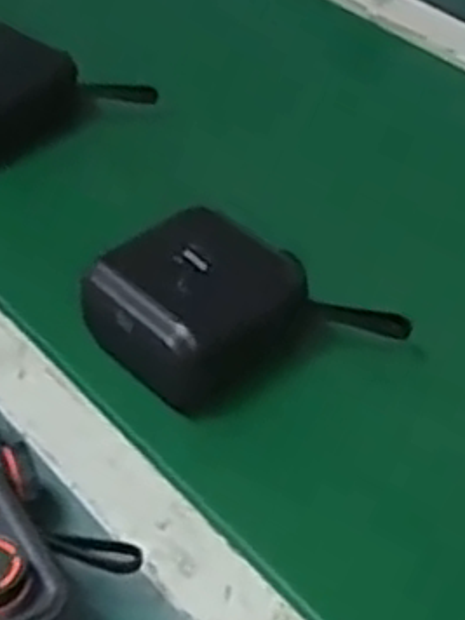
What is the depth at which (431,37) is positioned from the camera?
0.84 metres

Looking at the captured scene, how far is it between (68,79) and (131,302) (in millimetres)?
257

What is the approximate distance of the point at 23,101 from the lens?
719 mm

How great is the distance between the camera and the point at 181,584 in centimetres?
48.7

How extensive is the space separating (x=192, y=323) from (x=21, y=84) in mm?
253

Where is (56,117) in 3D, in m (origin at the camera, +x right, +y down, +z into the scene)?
(-0.120, -0.131, 0.749)

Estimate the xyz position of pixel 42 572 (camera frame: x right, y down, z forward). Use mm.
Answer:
(-66, 90, 385)

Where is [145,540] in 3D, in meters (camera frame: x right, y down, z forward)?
(-0.039, 0.103, 0.500)

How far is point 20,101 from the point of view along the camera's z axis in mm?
717

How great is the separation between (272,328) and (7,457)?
15.5 cm

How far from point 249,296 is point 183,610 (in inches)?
6.26

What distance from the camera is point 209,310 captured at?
55.5cm

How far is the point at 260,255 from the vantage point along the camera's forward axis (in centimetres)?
57.3

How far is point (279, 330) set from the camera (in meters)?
0.58

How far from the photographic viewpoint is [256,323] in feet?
1.83

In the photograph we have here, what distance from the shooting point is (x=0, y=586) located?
0.37 meters
